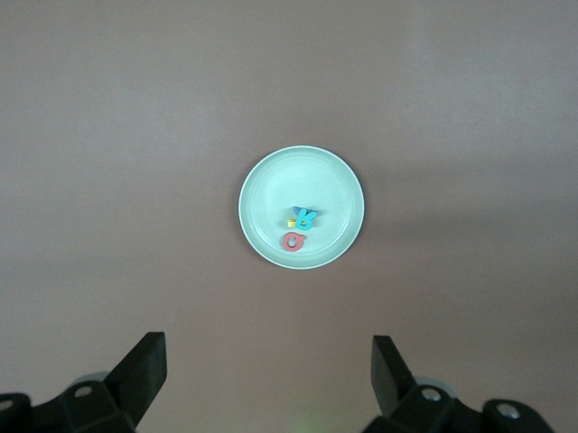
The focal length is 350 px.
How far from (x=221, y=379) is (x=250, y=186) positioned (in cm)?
36.7

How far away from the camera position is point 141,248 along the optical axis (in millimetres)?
595

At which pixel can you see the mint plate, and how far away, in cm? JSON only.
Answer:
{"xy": [266, 180], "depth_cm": 56.9}

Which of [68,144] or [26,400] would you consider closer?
[26,400]

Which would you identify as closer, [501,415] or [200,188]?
[501,415]

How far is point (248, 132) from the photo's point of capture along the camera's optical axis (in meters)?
0.559

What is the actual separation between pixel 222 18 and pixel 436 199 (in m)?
0.445

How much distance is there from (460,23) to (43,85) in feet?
2.132

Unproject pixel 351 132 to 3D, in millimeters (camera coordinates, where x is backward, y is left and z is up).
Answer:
(-561, -96, 142)

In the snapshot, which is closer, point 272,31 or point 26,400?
point 26,400

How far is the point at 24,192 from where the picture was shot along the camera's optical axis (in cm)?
57.3

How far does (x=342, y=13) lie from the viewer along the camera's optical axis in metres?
0.526

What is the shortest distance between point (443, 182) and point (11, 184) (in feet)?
2.341

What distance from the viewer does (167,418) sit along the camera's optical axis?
0.663 m

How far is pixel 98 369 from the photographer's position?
2.101 ft

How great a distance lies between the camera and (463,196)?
0.585 meters

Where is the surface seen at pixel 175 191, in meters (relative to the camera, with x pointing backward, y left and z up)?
(-0.576, 0.191, 0.047)

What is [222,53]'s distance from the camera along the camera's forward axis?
21.04 inches
